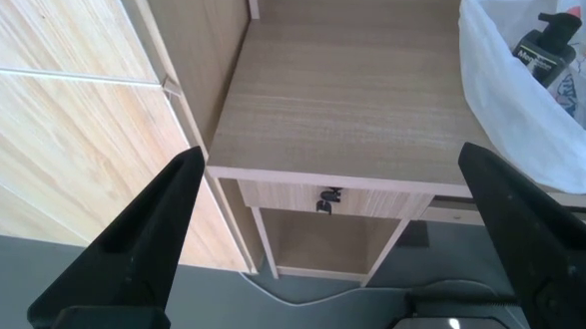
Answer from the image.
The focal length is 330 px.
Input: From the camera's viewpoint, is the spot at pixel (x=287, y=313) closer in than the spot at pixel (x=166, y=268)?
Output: No
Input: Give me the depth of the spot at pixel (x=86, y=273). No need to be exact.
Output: The depth is 76 mm.
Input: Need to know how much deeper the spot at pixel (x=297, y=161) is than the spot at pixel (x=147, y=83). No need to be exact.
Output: Roughly 72 mm.
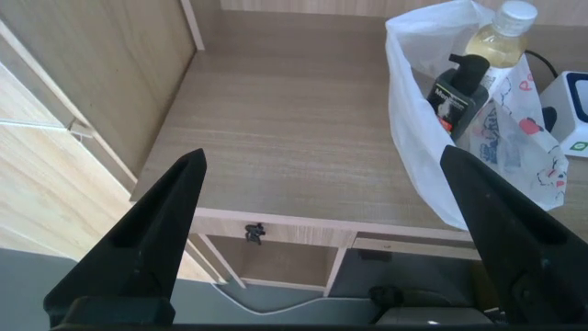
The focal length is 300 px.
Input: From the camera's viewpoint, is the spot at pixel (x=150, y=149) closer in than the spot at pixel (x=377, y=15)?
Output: Yes
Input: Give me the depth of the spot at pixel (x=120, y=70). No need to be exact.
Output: The depth is 406 mm.
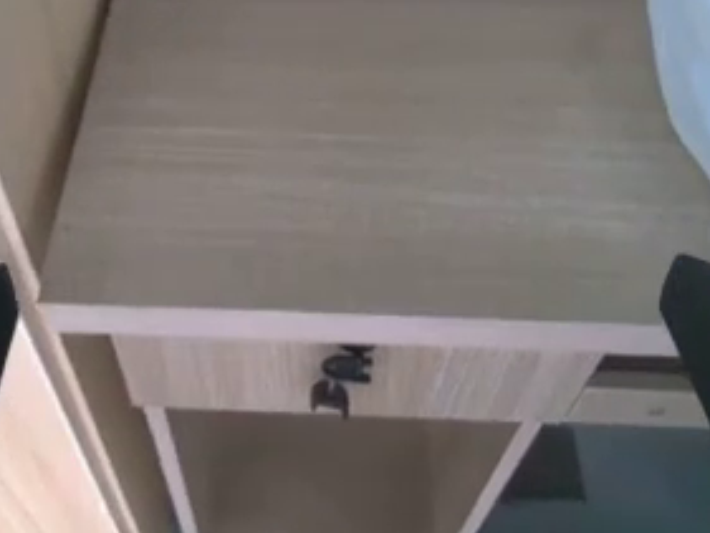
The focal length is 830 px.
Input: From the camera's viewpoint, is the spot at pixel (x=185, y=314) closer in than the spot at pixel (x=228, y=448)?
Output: Yes
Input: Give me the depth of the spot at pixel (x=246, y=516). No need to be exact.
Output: The depth is 981 mm.
